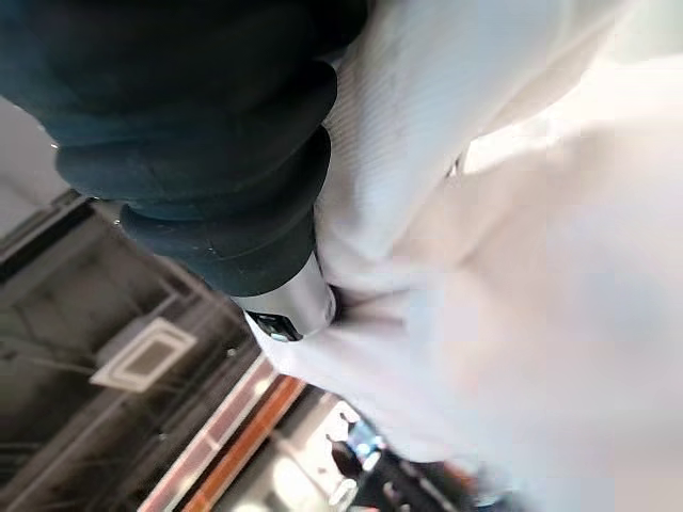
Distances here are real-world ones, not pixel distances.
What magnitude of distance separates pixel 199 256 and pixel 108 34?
0.037 metres

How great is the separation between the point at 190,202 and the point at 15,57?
2.9cm

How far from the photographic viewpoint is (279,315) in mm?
87

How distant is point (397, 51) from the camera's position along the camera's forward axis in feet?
0.203

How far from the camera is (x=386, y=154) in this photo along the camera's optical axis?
67 mm

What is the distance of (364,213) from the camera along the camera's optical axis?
0.072 m

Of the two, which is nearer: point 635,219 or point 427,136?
point 427,136

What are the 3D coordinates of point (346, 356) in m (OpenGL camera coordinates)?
(0.007, -0.026, -0.105)

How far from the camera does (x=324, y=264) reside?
0.277 ft

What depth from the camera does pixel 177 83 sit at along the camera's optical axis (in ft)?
0.156

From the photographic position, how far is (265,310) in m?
0.086

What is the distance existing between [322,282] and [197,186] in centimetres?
4.0

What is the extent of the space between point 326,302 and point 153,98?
6.0 cm

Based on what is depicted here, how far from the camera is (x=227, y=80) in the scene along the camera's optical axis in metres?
0.049

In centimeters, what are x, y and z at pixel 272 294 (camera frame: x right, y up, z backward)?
(-1.3, -0.5, -8.1)

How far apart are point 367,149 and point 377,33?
20 mm

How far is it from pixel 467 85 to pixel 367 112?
1.9 cm

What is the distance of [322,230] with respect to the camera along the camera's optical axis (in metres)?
0.078

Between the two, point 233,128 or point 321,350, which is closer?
point 233,128

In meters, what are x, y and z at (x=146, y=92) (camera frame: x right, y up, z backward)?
(-0.025, 0.025, -0.047)

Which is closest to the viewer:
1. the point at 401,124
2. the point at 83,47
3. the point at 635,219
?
the point at 83,47

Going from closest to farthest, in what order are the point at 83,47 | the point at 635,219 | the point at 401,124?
the point at 83,47
the point at 401,124
the point at 635,219
